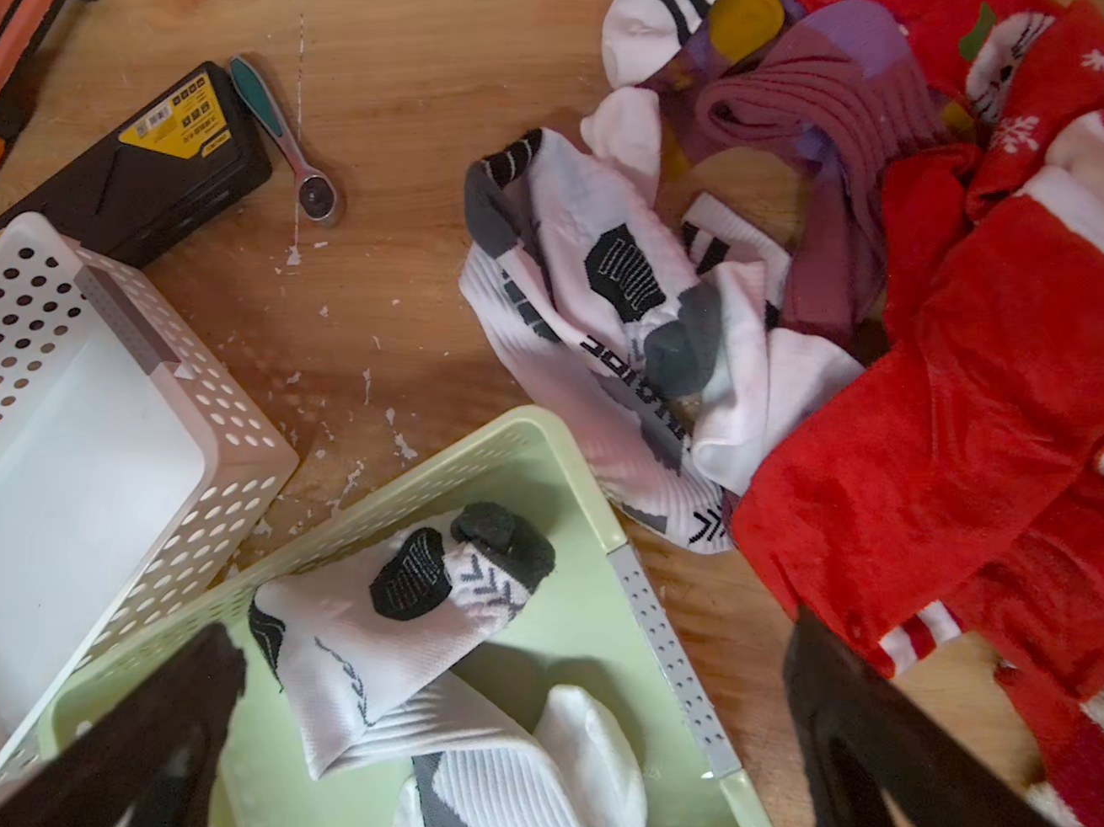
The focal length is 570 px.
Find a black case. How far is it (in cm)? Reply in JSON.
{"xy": [129, 200], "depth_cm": 39.5}
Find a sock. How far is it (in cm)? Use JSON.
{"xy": [359, 628], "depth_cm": 25.4}
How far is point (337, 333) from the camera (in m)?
0.366
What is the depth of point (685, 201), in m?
0.324
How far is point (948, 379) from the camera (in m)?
0.232
